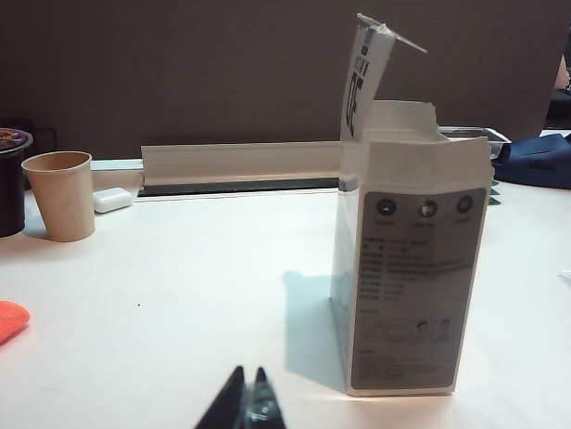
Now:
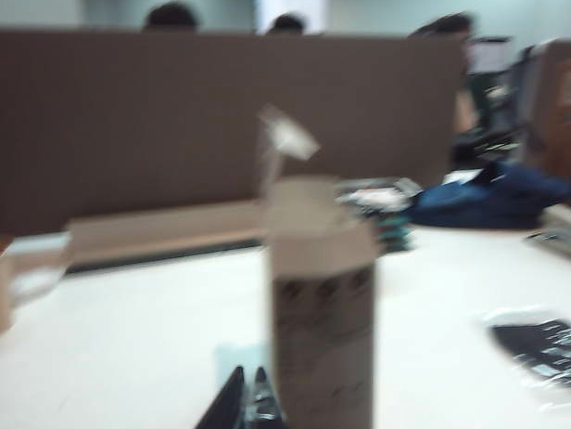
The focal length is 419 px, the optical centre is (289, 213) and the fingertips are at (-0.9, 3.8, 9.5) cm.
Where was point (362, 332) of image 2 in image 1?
[462, 264]
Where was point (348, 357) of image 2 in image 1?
[441, 288]
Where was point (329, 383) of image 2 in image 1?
[415, 313]
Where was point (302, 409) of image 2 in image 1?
[382, 337]
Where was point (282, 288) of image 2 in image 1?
[373, 204]
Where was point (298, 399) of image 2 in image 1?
[379, 327]
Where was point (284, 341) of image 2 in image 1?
[367, 263]
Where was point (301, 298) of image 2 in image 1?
[394, 218]
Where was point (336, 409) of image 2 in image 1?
[420, 342]
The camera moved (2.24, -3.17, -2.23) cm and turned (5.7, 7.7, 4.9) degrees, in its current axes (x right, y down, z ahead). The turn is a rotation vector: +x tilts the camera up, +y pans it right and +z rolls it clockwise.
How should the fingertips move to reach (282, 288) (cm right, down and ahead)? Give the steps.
Same point in image 1: (373, 204)
Lens distortion: small
Without the rotation = (373, 204) rotated by (-5.7, -7.7, -4.9) degrees = (316, 241)
Shift in y = 241 - 288 = -47 px
Pixels from centre = 241 - 213 = 28 px
Depth = (focal length * move down - pixels from centre * move ahead) / shift = (419 * (-3.17) - 28 * (-2.23)) / (-47) = (-1328.23 - (-62.44)) / (-47) = -1265.79 / (-47) = 26.9 cm
Right of the camera = (x - centre x) * depth / focal length = (282 - 289) * 26.9 / 419 = -0.4 cm
Down from the camera = (y - centre y) * depth / focal length = (288 - 213) * 26.9 / 419 = 4.8 cm
Offset = (right, down, depth) - fingertips = (-0.4, 4.8, 26.9) - (-0.9, 3.8, 9.5) = (0.5, 1.0, 17.4) cm
Would closing now pinch that exact spot? no
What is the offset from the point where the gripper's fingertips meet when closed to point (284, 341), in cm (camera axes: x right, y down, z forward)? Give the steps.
Same point in image 1: (367, 263)
Lens distortion: small
Without the rotation = (367, 263) rotated by (-5.7, -7.7, -4.9) degrees = (316, 300)
Shift in y = 300 - 341 = -41 px
Pixels from centre = 300 - 213 = 87 px
Depth = (focal length * move down - pixels from centre * move ahead) / shift = (419 * (-3.17) - 87 * (-2.23)) / (-41) = (-1328.23 - (-194.01)) / (-41) = -1134.22 / (-41) = 27.7 cm
Right of the camera = (x - centre x) * depth / focal length = (284 - 289) * 27.7 / 419 = -0.3 cm
Down from the camera = (y - centre y) * depth / focal length = (341 - 213) * 27.7 / 419 = 8.5 cm
Offset = (right, down, depth) - fingertips = (-0.3, 8.5, 27.7) - (-0.9, 3.8, 9.5) = (0.6, 4.7, 18.2) cm
Would closing now pinch that exact spot? no
